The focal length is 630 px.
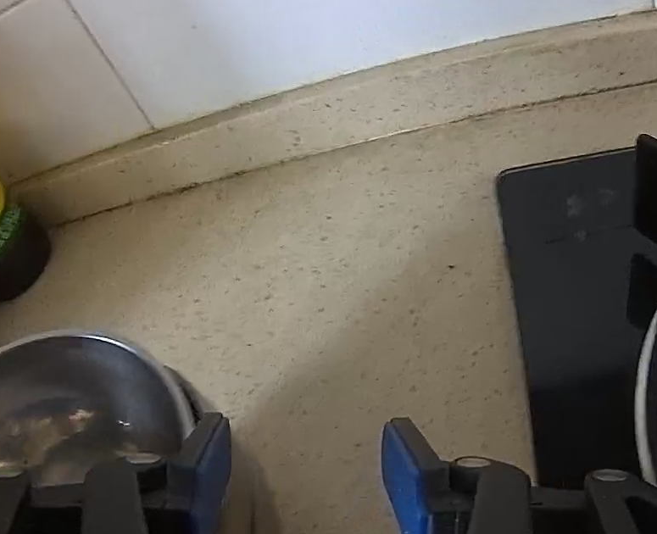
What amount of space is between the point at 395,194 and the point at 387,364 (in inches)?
4.25

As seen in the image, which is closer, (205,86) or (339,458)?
(339,458)

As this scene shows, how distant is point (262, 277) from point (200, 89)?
0.13 meters

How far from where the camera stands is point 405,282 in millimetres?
310

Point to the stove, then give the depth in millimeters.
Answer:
(580, 238), 281 millimeters

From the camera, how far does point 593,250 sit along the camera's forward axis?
27.5 centimetres

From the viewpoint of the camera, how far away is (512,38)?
0.34m

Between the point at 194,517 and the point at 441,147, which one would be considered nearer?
the point at 194,517

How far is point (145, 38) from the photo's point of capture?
348 mm

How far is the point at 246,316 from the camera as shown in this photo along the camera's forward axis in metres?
0.33

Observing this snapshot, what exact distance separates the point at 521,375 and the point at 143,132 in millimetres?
289

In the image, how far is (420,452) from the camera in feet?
0.36

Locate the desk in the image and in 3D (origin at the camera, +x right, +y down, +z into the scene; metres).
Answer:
(300, 272), at (-0.015, 0.003, 0.339)

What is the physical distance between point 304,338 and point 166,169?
0.565ft

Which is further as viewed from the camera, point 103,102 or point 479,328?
point 103,102

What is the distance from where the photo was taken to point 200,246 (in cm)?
38.1

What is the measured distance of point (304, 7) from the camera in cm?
33.2

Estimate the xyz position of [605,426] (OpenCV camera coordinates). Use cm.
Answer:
(10.8, 6.1, 22.3)

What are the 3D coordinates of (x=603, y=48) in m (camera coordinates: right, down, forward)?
(0.158, -0.126, 0.322)
